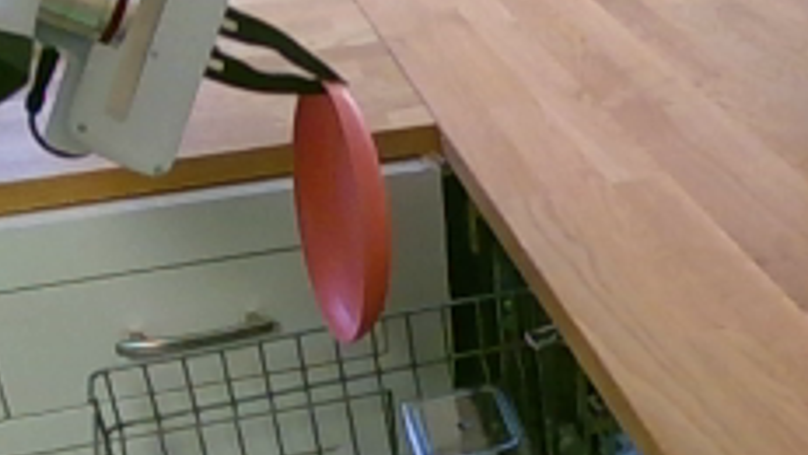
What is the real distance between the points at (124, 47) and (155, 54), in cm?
2.0
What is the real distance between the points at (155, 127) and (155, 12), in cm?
7.5
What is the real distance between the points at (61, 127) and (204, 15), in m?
0.119
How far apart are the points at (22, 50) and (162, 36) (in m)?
0.173
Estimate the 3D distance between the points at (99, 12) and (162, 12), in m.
0.052
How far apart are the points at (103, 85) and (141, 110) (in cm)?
2.9
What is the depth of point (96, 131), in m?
0.886
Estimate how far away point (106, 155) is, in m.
0.896
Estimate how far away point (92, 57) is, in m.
0.868
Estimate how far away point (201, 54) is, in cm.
90.3
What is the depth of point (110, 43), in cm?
86.7
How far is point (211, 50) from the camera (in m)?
0.912
